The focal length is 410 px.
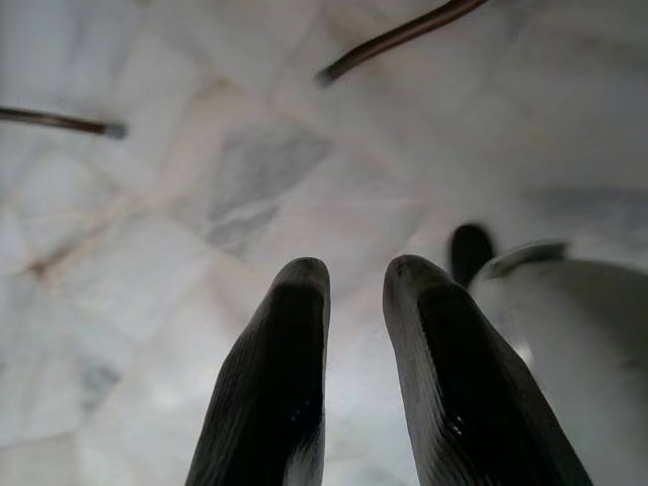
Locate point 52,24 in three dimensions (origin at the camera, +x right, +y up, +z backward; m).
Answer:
(-0.546, 0.432, -0.820)

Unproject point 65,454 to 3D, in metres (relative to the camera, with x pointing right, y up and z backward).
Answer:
(-0.522, -0.419, -0.823)

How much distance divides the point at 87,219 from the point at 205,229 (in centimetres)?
25.3

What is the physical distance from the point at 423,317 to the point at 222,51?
830mm

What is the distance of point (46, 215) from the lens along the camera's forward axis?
0.818 metres

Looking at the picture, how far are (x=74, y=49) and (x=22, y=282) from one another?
1.562ft

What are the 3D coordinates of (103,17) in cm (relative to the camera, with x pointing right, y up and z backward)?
(-43.7, 43.9, -80.6)

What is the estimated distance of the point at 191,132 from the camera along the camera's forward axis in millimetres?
770

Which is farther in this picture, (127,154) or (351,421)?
(127,154)

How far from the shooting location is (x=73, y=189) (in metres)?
0.808

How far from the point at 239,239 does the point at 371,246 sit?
9.10 inches

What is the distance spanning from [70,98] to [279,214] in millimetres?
501

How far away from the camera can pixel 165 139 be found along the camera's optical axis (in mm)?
778

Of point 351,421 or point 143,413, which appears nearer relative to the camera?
point 351,421

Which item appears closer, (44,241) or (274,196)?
(274,196)

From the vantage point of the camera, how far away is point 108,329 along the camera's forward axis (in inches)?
31.29

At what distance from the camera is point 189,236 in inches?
29.66

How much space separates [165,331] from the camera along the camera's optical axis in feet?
2.527

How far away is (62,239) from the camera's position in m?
0.812

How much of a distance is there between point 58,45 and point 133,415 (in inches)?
29.12

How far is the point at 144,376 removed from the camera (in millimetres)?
782
